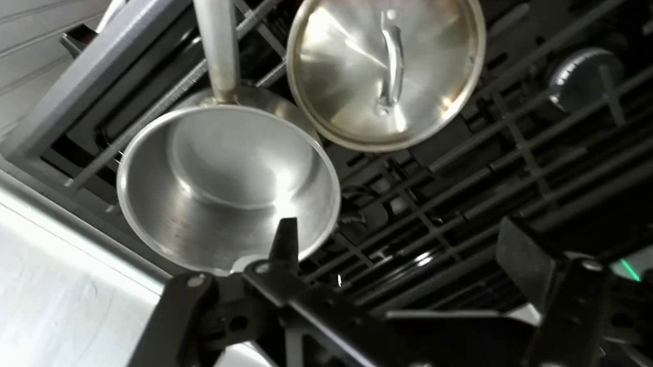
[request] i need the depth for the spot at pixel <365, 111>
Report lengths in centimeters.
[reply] Looks like 39.3 cm.
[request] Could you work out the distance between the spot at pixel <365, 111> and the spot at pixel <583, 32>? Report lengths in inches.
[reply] The distance is about 9.2 in.
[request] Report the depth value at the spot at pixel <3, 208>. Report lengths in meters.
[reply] Looks like 0.463 m.
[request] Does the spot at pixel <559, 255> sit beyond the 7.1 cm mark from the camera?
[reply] yes
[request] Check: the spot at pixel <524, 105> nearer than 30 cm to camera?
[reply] no
